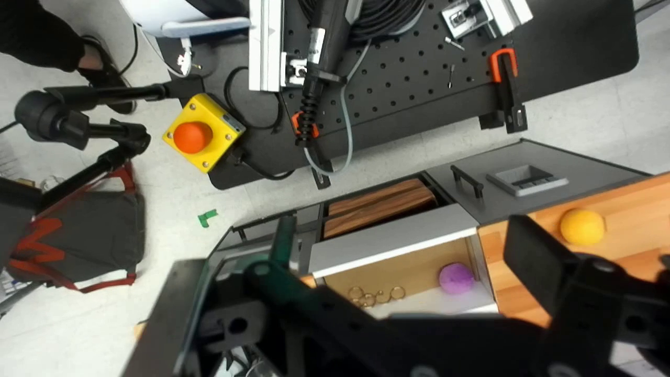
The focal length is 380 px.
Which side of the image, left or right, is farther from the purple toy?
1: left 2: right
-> 1
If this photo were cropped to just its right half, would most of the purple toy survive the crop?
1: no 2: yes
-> 2
